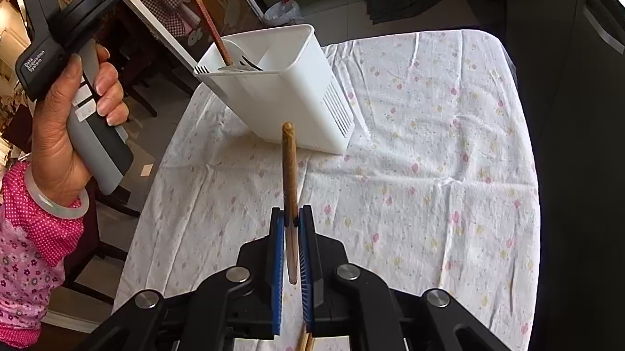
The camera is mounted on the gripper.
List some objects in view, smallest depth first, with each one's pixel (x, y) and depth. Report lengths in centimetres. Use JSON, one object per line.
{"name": "white plastic basket", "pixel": [296, 83], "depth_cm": 25.2}
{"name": "wooden chair", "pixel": [148, 57], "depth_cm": 170.9}

